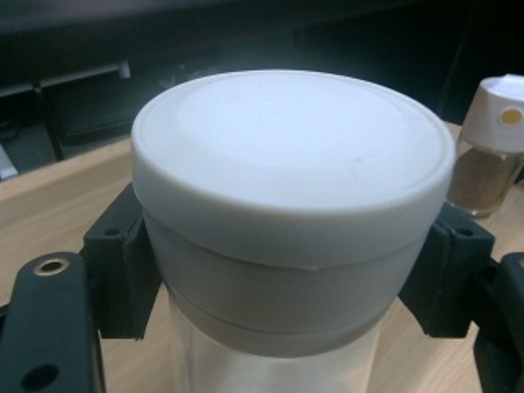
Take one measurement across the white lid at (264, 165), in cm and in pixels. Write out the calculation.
Real size ≈ 5.7 cm
Edge pixels: (132, 154), (447, 182)
Apparent size = √((447 − 132)² + (182 − 154)²) = 316 px
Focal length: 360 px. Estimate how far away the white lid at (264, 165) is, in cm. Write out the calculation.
Depth = focal length × real size ÷ apparent size = 360 × 5.7 ÷ 316 = 6.5 cm
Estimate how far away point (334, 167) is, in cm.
6.2
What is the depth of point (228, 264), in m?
0.061
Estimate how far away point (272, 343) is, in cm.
7.0
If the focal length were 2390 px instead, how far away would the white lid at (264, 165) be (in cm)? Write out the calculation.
Depth = focal length × real size ÷ apparent size = 2390 × 5.7 ÷ 316 = 43.1 cm
